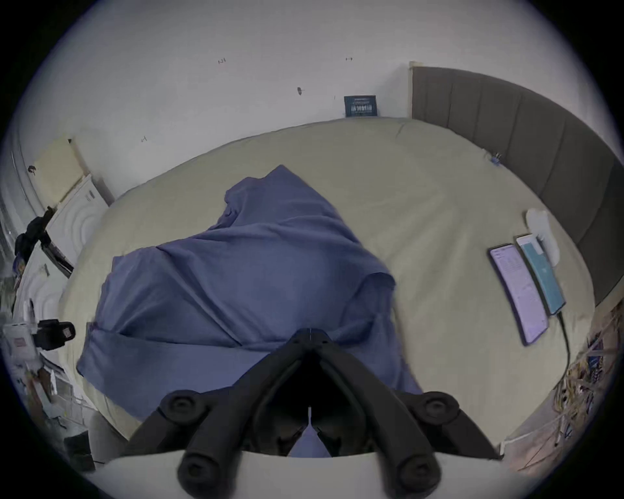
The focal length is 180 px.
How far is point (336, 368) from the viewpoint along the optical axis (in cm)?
6.5

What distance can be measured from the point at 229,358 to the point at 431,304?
226 mm

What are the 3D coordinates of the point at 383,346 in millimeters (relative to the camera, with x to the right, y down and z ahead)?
(64, 86, 142)

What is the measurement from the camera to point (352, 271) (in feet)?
0.644

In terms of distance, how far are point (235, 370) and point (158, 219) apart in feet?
1.599

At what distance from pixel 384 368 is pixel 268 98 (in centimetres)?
105.7

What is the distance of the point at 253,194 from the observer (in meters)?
0.333

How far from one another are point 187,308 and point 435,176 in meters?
0.494

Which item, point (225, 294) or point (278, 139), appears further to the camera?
point (278, 139)

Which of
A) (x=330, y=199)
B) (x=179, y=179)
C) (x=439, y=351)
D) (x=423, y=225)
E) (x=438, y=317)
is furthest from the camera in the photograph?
(x=179, y=179)

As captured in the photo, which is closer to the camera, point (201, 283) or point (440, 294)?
point (440, 294)

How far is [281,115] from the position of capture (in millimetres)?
766

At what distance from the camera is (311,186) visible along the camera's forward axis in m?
0.351

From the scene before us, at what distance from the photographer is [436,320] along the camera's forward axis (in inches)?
6.52

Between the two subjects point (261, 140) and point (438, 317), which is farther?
point (261, 140)

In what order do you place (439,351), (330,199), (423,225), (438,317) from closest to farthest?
1. (439,351)
2. (438,317)
3. (423,225)
4. (330,199)

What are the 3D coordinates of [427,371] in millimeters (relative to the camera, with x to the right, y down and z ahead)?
(116, 122, 135)

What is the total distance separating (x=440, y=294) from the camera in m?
0.182

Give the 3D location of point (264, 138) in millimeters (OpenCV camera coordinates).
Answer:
(-210, -487, 694)

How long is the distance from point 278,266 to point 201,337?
127 millimetres

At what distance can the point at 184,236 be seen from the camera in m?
0.325

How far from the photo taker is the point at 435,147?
395 millimetres

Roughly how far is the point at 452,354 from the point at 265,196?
14.38 inches
